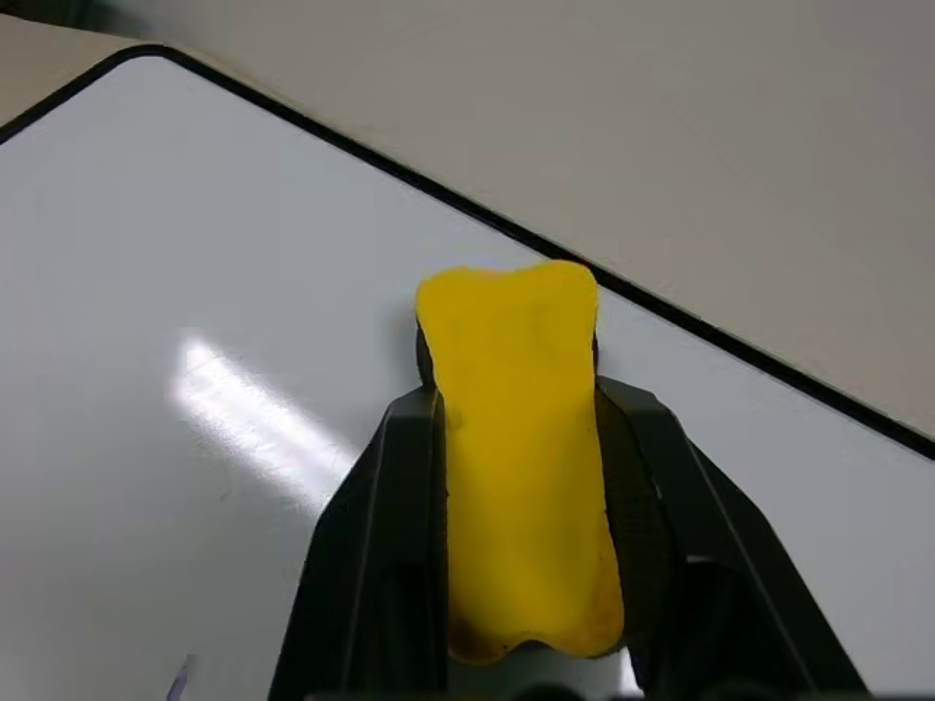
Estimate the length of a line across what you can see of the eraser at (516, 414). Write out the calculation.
Physical size ≈ 6.3 cm
Edge pixels: (504, 271), (535, 641)
Size in the image = sqrt((535 - 504)^2 + (641 - 271)^2) = 371 px
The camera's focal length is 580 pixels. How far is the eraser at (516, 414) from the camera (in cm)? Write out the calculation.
Distance from the camera = focal length * physical size / size in the image = 580 * 6.3 / 371 = 9.8 cm
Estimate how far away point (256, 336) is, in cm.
12.2
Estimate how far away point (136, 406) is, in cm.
11.5
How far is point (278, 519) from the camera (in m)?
0.11
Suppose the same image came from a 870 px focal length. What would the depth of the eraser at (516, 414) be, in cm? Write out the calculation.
Distance from the camera = focal length * physical size / size in the image = 870 * 6.3 / 371 = 14.8 cm
